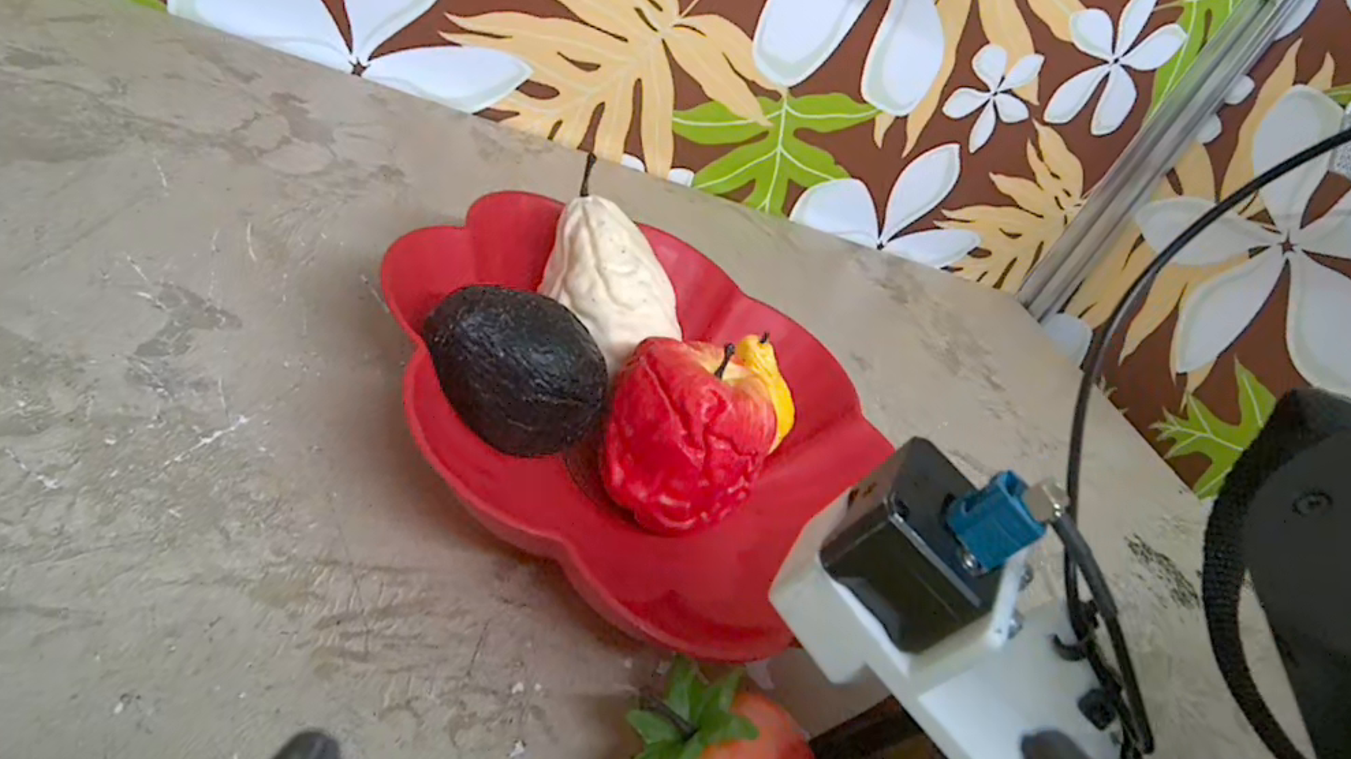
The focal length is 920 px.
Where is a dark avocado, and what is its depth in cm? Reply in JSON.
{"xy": [517, 361], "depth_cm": 35.2}
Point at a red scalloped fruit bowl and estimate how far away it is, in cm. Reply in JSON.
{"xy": [680, 589], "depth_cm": 37.4}
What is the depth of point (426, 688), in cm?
28.5
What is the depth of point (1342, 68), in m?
0.806
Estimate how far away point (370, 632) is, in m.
0.291
